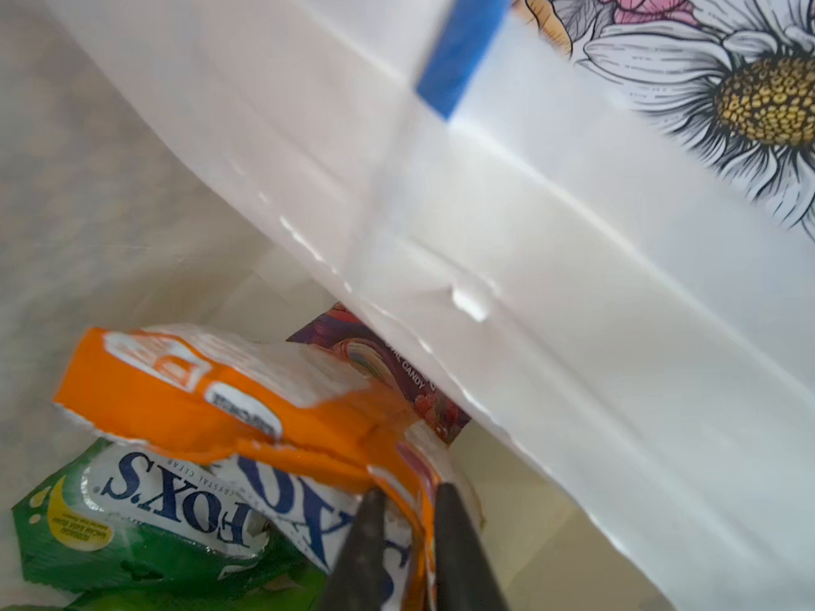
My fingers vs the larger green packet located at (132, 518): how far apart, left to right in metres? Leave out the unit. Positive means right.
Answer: -0.126
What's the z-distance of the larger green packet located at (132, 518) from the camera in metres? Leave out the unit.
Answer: 0.190
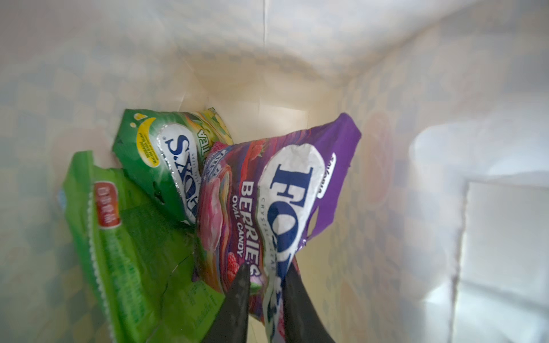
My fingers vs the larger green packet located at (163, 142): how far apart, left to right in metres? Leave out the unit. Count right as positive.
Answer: -0.080
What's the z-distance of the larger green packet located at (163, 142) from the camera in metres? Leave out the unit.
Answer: 0.151
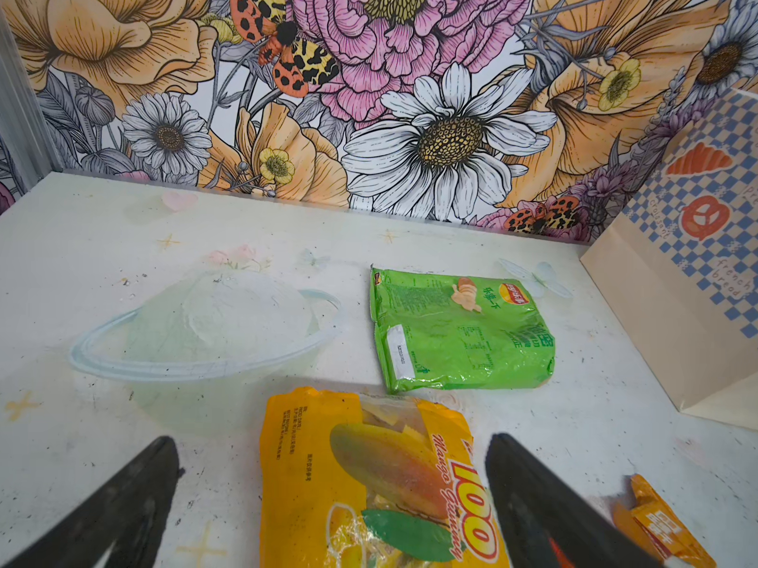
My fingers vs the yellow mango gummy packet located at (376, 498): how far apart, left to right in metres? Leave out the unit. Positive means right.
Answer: 0.028
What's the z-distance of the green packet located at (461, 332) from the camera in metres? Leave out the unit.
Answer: 0.363
